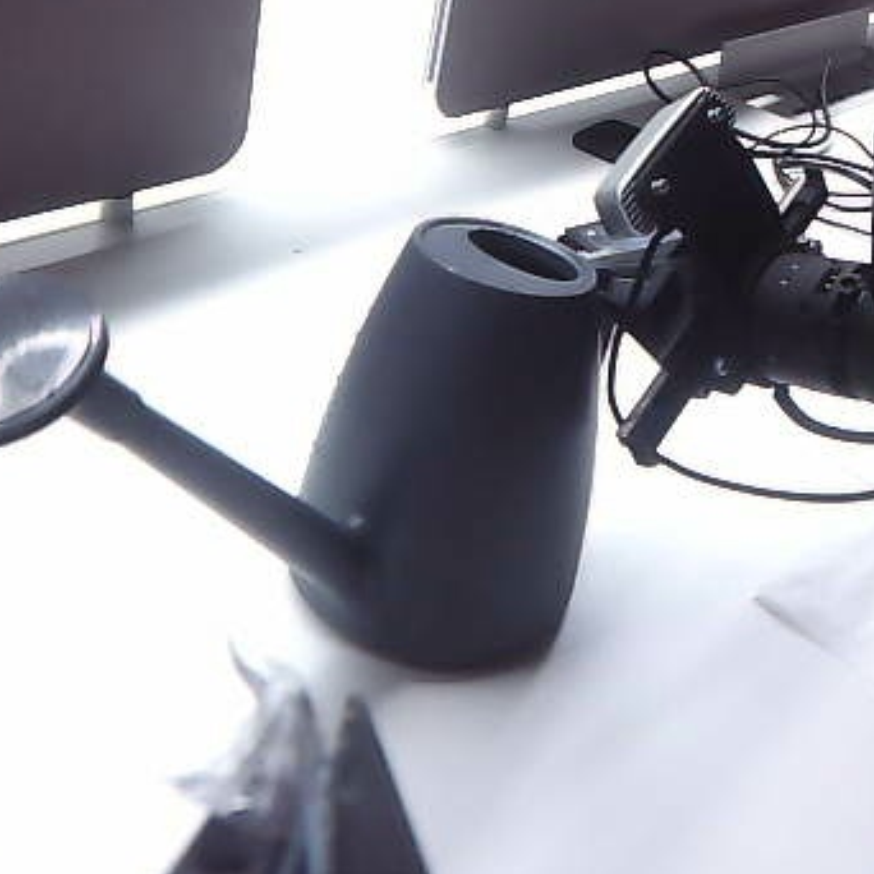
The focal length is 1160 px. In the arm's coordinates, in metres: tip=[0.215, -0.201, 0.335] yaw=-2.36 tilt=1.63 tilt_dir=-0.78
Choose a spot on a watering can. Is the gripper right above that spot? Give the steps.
Watering can: at (453, 425)
Where the gripper would land: below the image
Error right in the image ≈ 0.034 m
Error up in the image ≈ 0.325 m
Image right, in the arm's axes = (cos(yaw), sin(yaw)) = (cos(-2.36), sin(-2.36)) = (-0.710, -0.704)
Image up, in the arm's axes = (-sin(yaw), cos(yaw)) = (0.704, -0.710)
Move = error right × image right + error up × image up = 0.034 × (-0.710, -0.704) + 0.325 × (0.704, -0.710) = (0.205, -0.255) m
Target = tip + move = (0.215, -0.201) + (0.205, -0.255) = (0.420, -0.456) m
Distance to move = √(0.205² + (-0.255)²) = 0.327 m
Lined up (within 0.02 m)? 0.327 ≥ 0.02, so no
